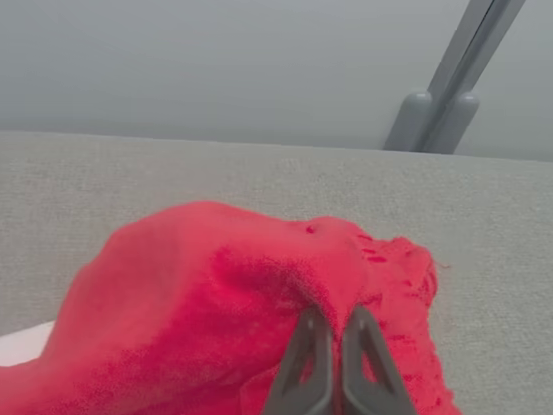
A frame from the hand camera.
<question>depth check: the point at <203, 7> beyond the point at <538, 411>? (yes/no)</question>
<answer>yes</answer>
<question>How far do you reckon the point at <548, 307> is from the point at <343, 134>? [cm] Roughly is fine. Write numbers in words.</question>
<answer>forty-three centimetres</answer>
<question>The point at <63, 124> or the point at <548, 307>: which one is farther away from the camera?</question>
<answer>the point at <63, 124></answer>
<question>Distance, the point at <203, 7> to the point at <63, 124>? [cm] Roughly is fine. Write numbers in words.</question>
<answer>twenty-four centimetres</answer>
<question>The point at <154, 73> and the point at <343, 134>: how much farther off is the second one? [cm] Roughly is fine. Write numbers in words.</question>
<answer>eleven centimetres</answer>
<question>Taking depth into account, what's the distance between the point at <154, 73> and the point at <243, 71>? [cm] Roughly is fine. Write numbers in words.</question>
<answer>ten centimetres</answer>
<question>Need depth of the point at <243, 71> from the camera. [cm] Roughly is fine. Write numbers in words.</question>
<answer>fifty-nine centimetres</answer>
